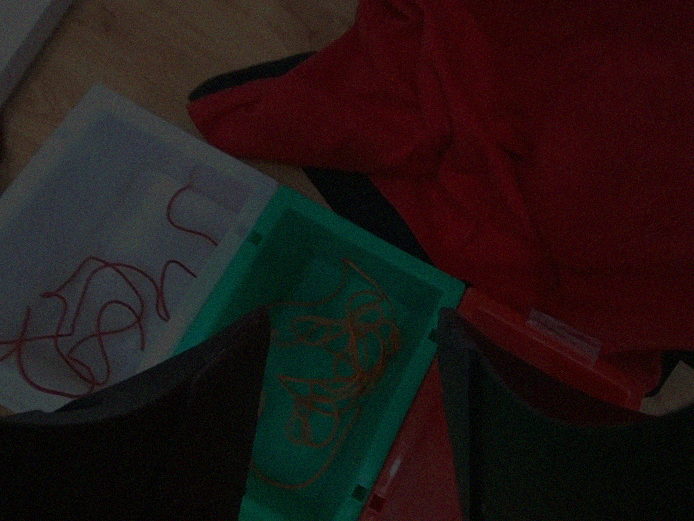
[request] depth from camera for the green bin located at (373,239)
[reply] 26.3cm.
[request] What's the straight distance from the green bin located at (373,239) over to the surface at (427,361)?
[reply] 7.4cm.
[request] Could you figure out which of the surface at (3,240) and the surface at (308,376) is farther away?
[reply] The surface at (308,376).
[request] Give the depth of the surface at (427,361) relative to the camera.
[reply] 25.0cm.
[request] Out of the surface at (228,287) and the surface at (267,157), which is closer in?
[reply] The surface at (228,287).
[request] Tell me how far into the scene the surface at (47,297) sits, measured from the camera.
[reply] 31.4cm.
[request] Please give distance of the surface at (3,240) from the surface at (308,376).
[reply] 18.9cm.
